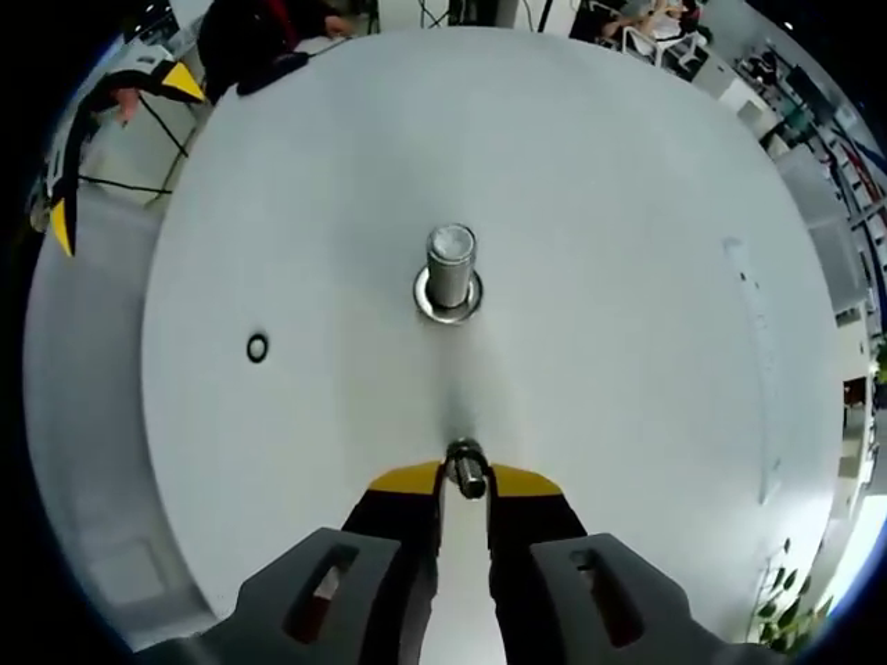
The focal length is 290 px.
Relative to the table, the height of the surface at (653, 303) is 0 in.
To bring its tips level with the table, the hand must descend 1 in.
